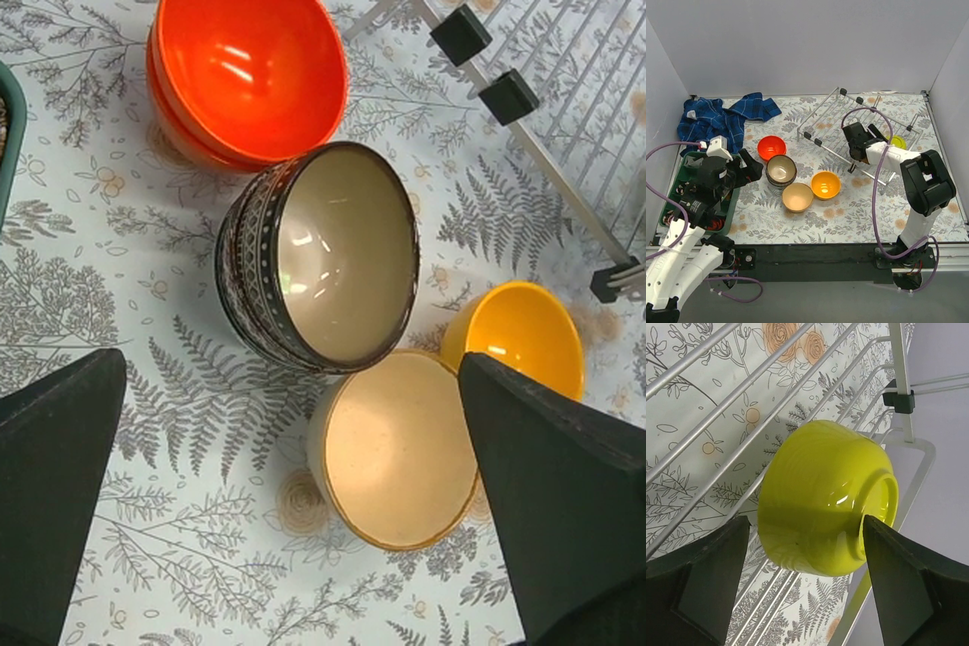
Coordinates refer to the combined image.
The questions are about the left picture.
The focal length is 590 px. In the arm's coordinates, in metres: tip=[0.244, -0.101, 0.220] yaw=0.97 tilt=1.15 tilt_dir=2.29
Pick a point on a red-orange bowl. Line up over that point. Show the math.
Red-orange bowl: at (249, 58)
Going straight down, the gripper lands at: (120, 390)
Gap right in the image: about 0.046 m
Gap up in the image: about 0.183 m
Image right, in the arm's axes = (cos(yaw), sin(yaw)) = (cos(0.97), sin(0.97)) = (0.565, 0.825)
Image up, in the arm's axes = (-sin(yaw), cos(yaw)) = (-0.825, 0.565)
Move = gap right * image right + gap up * image up = 0.046 * (0.565, 0.825) + 0.183 * (-0.825, 0.565) = (-0.125, 0.141) m
Target = tip + move = (0.244, -0.101) + (-0.125, 0.141) = (0.119, 0.040) m
Length of the move = sqrt((-0.125)^2 + 0.141^2) = 0.188 m
Lined up before the move (within 0.02 m)? 0.188 >= 0.02, so no
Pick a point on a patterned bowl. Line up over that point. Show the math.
Patterned bowl: at (331, 250)
Going straight down, the gripper lands at: (120, 390)
Gap right in the image: about 0.101 m
Gap up in the image: about 0.080 m
Image right, in the arm's axes = (cos(yaw), sin(yaw)) = (cos(0.97), sin(0.97)) = (0.565, 0.825)
Image up, in the arm's axes = (-sin(yaw), cos(yaw)) = (-0.825, 0.565)
Move = gap right * image right + gap up * image up = 0.101 * (0.565, 0.825) + 0.080 * (-0.825, 0.565) = (-0.009, 0.129) m
Target = tip + move = (0.244, -0.101) + (-0.009, 0.129) = (0.235, 0.028) m
Length of the move = sqrt((-0.009)^2 + 0.129^2) = 0.129 m
Lined up before the move (within 0.02 m)? 0.129 >= 0.02, so no
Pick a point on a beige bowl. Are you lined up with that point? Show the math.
Beige bowl: at (397, 445)
Going straight down, the gripper lands at: (120, 390)
Gap right in the image: about 0.177 m
Gap up in the image: about -0.032 m
Image right, in the arm's axes = (cos(yaw), sin(yaw)) = (cos(0.97), sin(0.97)) = (0.565, 0.825)
Image up, in the arm's axes = (-sin(yaw), cos(yaw)) = (-0.825, 0.565)
Move = gap right * image right + gap up * image up = 0.177 * (0.565, 0.825) + (-0.032) * (-0.825, 0.565) = (0.126, 0.128) m
Target = tip + move = (0.244, -0.101) + (0.126, 0.128) = (0.370, 0.027) m
Length of the move = sqrt(0.126^2 + 0.128^2) = 0.180 m
Lined up (within 0.02 m)? 0.180 >= 0.02, so no
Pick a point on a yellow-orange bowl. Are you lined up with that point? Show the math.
Yellow-orange bowl: at (524, 334)
Going straight down, the gripper lands at: (120, 390)
Gap right in the image: about 0.276 m
Gap up in the image: about 0.046 m
Image right, in the arm's axes = (cos(yaw), sin(yaw)) = (cos(0.97), sin(0.97)) = (0.565, 0.825)
Image up, in the arm's axes = (-sin(yaw), cos(yaw)) = (-0.825, 0.565)
Move = gap right * image right + gap up * image up = 0.276 * (0.565, 0.825) + 0.046 * (-0.825, 0.565) = (0.118, 0.254) m
Target = tip + move = (0.244, -0.101) + (0.118, 0.254) = (0.362, 0.153) m
Length of the move = sqrt(0.118^2 + 0.254^2) = 0.280 m
Lined up (within 0.02 m)? 0.280 >= 0.02, so no
